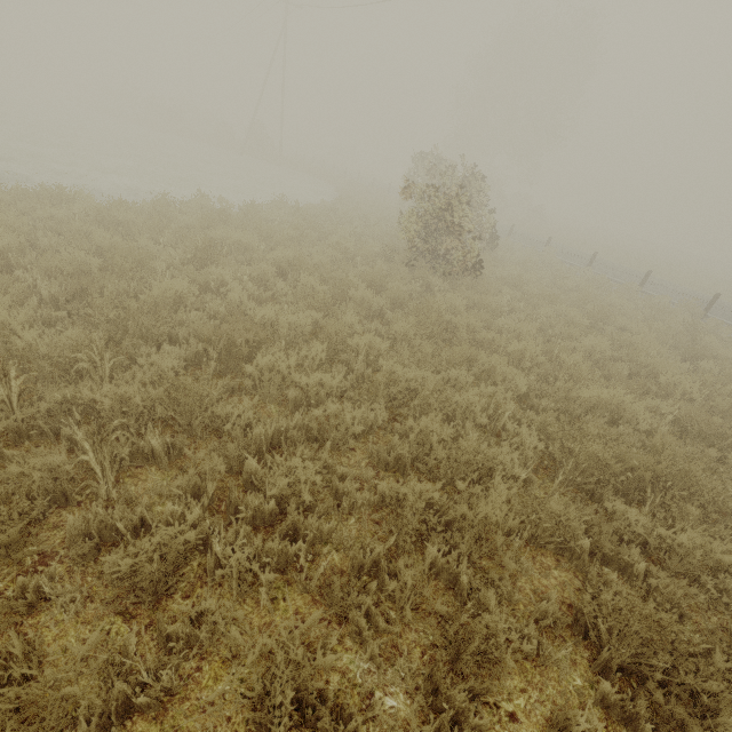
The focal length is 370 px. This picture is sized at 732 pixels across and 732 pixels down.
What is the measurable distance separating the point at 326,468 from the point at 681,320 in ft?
44.5

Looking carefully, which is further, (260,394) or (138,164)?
(138,164)

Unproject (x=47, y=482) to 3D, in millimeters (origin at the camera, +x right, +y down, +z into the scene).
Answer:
(-2371, 864, 2725)

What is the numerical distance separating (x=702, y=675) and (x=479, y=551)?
1.62 meters

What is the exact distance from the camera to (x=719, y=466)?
4801 mm

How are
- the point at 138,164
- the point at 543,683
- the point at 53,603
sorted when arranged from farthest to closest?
the point at 138,164
the point at 543,683
the point at 53,603

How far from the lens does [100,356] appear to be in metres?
3.61

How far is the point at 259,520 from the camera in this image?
309cm

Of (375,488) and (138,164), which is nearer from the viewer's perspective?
(375,488)

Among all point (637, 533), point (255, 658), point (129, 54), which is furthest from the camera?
point (129, 54)

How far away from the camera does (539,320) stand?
8688mm

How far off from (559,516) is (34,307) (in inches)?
259

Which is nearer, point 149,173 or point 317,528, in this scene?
point 317,528

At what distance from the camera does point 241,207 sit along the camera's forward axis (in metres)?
12.9

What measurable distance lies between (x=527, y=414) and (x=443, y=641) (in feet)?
9.40

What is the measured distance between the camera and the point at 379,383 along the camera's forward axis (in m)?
4.54

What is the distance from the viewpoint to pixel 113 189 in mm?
12906

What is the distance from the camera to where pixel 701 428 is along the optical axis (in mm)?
5680

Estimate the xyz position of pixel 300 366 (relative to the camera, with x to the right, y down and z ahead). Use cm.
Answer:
(-90, 1, 499)

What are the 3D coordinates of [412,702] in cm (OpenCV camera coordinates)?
(30, 215, 234)

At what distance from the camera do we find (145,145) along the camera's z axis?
27016 mm
